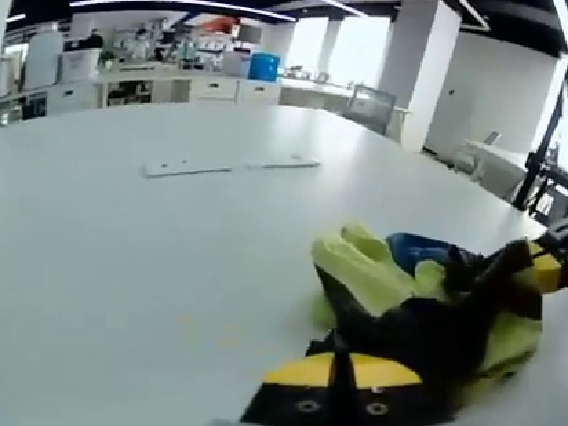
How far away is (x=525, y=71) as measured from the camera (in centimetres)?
316.4

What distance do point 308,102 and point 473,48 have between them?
3.664 metres

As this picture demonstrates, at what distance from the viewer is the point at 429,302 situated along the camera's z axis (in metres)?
0.143

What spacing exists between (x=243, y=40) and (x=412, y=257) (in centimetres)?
555.8

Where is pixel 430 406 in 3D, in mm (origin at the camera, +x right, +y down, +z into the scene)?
(38, 53, 58)

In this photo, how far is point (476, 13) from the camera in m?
3.058

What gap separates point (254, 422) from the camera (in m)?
0.062

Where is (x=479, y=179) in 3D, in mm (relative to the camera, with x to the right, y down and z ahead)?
(1703, -325, 2145)

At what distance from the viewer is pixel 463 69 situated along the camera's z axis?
4.137 meters

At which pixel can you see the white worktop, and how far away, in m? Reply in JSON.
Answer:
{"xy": [106, 268], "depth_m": 0.213}

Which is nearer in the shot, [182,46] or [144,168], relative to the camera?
[144,168]

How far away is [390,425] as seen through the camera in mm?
54

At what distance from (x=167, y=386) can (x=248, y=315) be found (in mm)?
81

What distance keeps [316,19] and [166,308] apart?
751.1cm

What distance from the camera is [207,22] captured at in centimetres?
543.8

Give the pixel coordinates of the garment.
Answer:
[430,295]

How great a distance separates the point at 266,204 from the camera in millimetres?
351

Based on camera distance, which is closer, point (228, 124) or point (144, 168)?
point (144, 168)

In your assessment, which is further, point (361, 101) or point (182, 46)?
point (182, 46)
